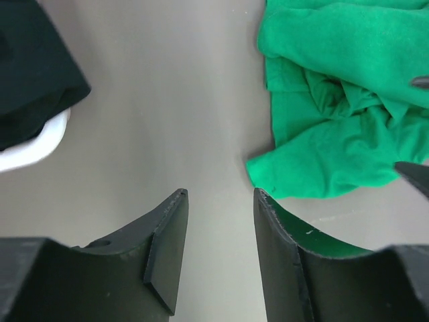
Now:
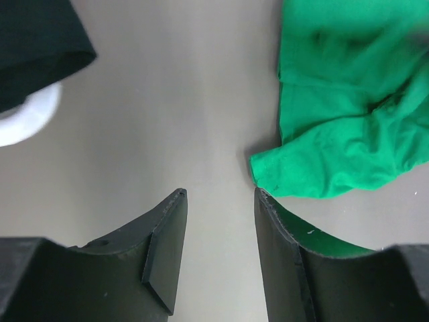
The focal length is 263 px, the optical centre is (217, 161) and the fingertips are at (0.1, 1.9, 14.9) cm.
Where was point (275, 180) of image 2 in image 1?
[271, 182]
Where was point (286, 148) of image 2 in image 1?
[280, 151]
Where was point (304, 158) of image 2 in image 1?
[300, 159]
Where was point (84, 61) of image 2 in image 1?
[80, 94]
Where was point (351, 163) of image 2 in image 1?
[352, 161]
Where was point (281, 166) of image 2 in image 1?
[277, 168]
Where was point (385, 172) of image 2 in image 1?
[390, 167]
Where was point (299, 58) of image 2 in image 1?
[284, 67]
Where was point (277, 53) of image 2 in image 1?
[263, 66]
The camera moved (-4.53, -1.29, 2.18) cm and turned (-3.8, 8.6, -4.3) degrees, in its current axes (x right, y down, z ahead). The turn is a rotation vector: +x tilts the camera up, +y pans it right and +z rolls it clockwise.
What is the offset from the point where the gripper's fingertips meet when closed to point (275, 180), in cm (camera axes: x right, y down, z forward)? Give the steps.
Same point in image 1: (271, 182)
Lens distortion: small
Corrected for the turn = (271, 182) rotated by (3.8, -8.6, 4.3) degrees = (230, 167)
Shift in x = 230 - 275 = -45 px
Pixels from centre = 230 - 217 = 13 px
Depth = (focal length * move right - pixels from centre * move ahead) / shift = (263 * (-4.53) - 13 * 2.18) / (-45) = (-1191.39 - 28.34) / (-45) = -1219.73 / (-45) = 27.1 cm
Right of the camera = (x - centre x) * depth / focal length = (275 - 217) * 27.1 / 263 = 6.0 cm
Down from the camera = (y - centre y) * depth / focal length = (180 - 161) * 27.1 / 263 = 2.0 cm
Offset = (right, down, depth) - fingertips = (6.0, 2.0, 27.1) - (0.1, 1.9, 14.9) = (5.9, 0.1, 12.2) cm
Between the fingers? no
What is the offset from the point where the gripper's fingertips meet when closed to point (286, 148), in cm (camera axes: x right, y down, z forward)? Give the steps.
Same point in image 1: (280, 151)
Lens distortion: small
Corrected for the turn = (280, 151) rotated by (3.8, -8.6, 4.3) degrees = (241, 137)
Shift in x = 241 - 286 = -45 px
Pixels from centre = 241 - 217 = 24 px
Depth = (focal length * move right - pixels from centre * move ahead) / shift = (263 * (-4.53) - 24 * 2.18) / (-45) = (-1191.39 - 52.32) / (-45) = -1243.71 / (-45) = 27.6 cm
Right of the camera = (x - centre x) * depth / focal length = (286 - 217) * 27.6 / 263 = 7.2 cm
Down from the camera = (y - centre y) * depth / focal length = (148 - 161) * 27.6 / 263 = -1.4 cm
Offset = (right, down, depth) - fingertips = (7.2, -1.4, 27.6) - (0.1, 1.9, 14.9) = (7.1, -3.3, 12.7) cm
Between the fingers? no
